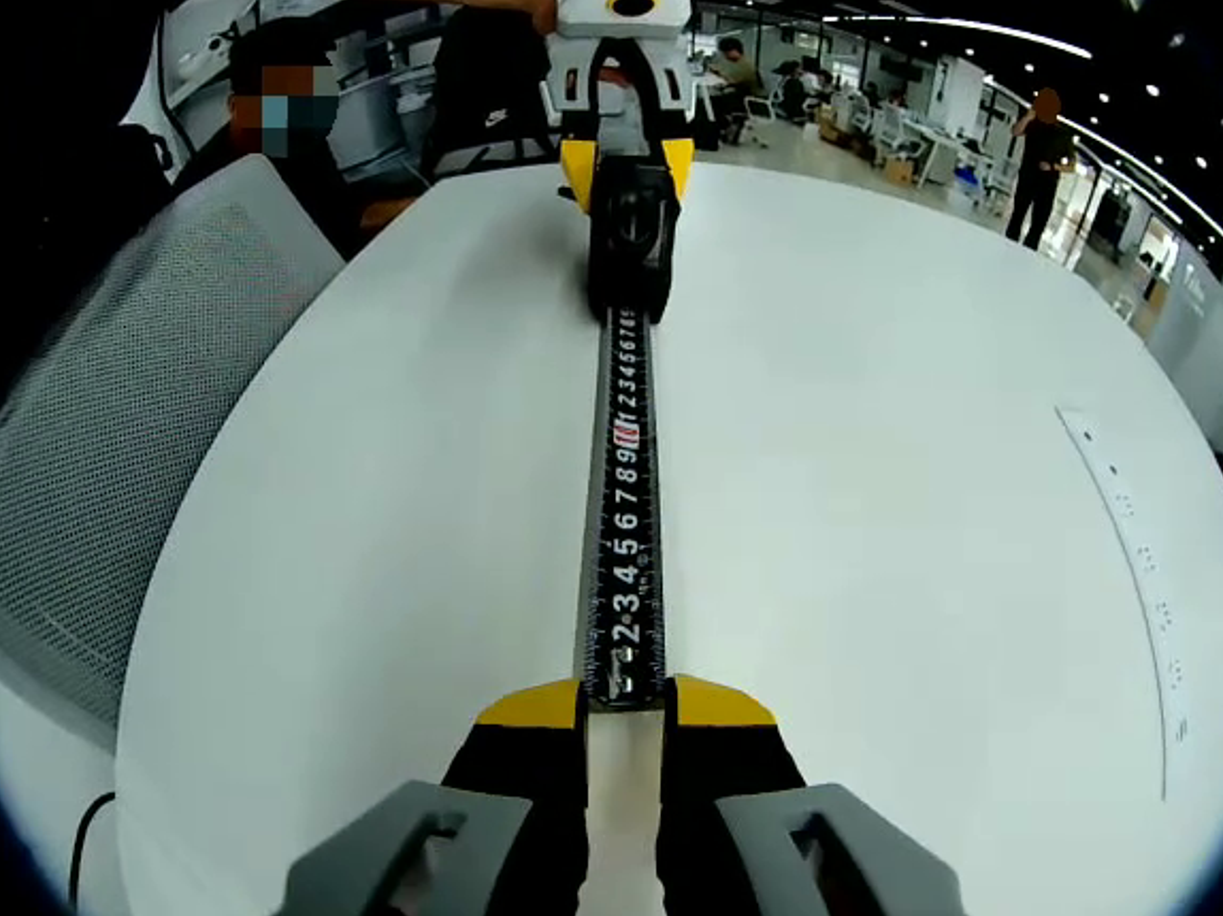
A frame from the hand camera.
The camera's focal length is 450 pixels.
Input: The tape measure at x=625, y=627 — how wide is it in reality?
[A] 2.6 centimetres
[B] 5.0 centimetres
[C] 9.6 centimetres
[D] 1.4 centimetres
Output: [A]
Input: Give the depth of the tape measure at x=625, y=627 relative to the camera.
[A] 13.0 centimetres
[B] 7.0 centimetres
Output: [A]
